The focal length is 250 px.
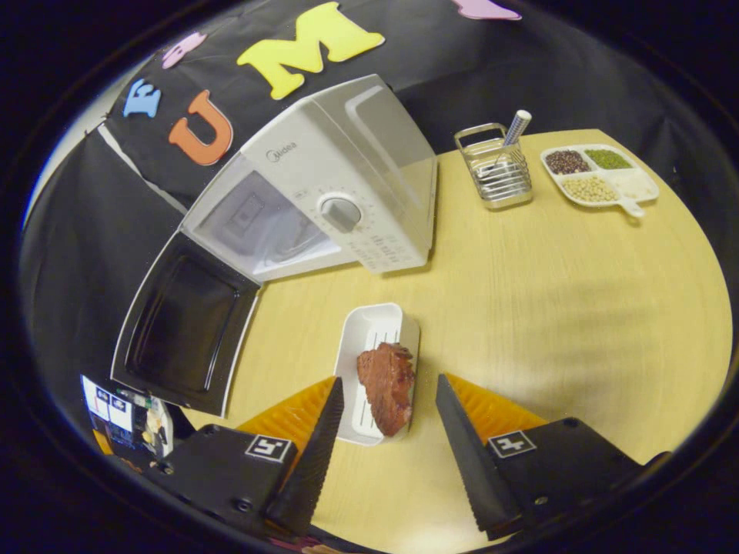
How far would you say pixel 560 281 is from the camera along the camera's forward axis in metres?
0.194

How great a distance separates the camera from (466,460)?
2.64 inches

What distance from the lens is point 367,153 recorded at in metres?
0.208

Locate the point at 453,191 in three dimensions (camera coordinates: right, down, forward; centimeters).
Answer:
(13.6, -15.8, 36.5)

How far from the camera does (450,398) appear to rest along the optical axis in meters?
0.110

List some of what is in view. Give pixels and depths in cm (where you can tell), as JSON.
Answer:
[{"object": "wire basket", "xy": [495, 173]}, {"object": "meat", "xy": [387, 384]}, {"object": "microwave oven", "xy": [337, 184], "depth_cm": 20.4}, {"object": "white tray", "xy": [372, 330], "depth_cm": 27.7}, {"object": "divided dish", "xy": [602, 173]}, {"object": "desk", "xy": [560, 308], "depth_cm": 18.2}]

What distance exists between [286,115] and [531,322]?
292 millimetres

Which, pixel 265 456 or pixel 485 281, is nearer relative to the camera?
pixel 265 456

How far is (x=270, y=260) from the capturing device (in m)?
0.495

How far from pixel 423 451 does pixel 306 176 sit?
306mm

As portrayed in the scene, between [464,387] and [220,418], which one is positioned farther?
[220,418]

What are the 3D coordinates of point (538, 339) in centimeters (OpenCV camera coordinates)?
(15.3, 6.4, 18.0)

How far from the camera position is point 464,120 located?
444mm

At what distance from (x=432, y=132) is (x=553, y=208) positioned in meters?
0.403

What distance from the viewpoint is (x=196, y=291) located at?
41.7cm

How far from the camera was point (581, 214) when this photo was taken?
0.210 m

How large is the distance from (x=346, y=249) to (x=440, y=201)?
19.1 centimetres

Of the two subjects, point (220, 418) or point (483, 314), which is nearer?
point (483, 314)
